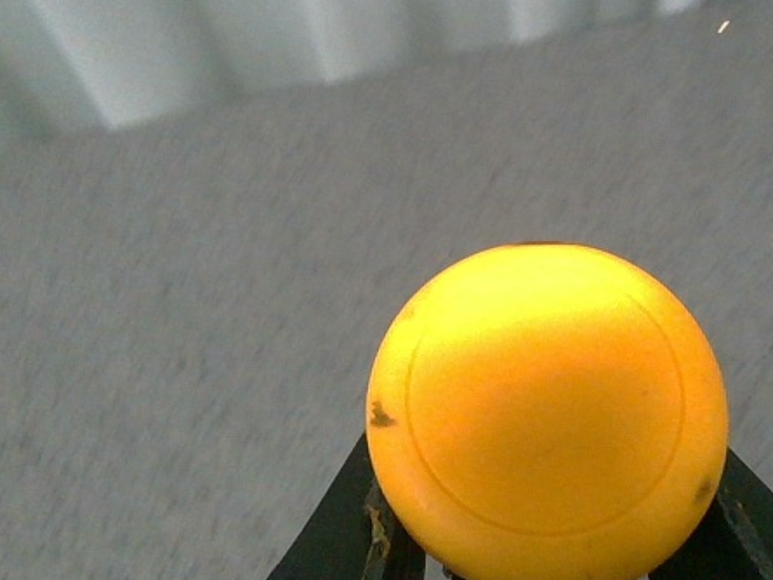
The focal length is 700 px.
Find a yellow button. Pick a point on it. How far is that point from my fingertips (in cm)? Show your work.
Where the fingertips would meet: at (516, 394), depth ≈ 10.2 cm
Yellow button: at (548, 407), depth ≈ 6.8 cm
Ahead = object depth - fingertip depth = 6.8 - 10.2 = -3.4 cm
Right of the fingertips ≈ 0.0 cm
Down from the fingertips ≈ -0.6 cm
Distance = √(ahead² + right² + down²) = √((-3.4)² + 0.0² + (-0.6)²) = 3.5 cm
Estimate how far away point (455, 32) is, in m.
0.509
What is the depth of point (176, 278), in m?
0.397
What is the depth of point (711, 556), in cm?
6.9
